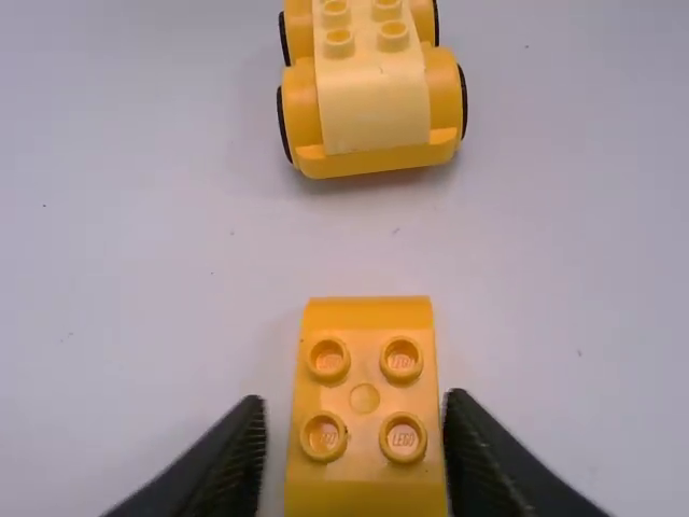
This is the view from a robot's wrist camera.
Checking: how far is the surface at column 588, row 106 from my camera right now?
A: 6.3 inches B: 3.0 inches
-> A
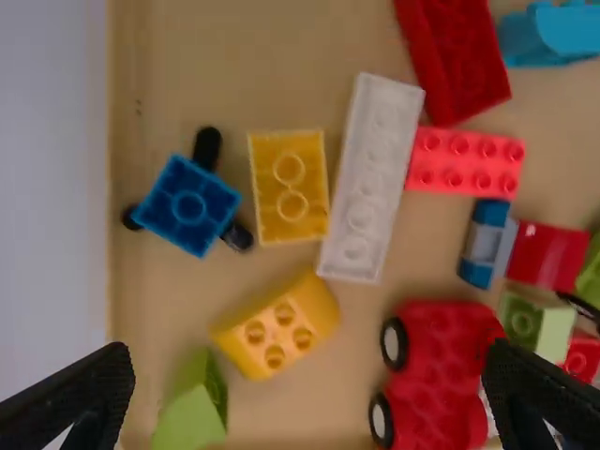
Checking: how far is the surface at column 447, row 410 from my camera right now?
A: 7.9 inches B: 13.4 inches C: 38.2 inches D: 22.6 inches
-> A
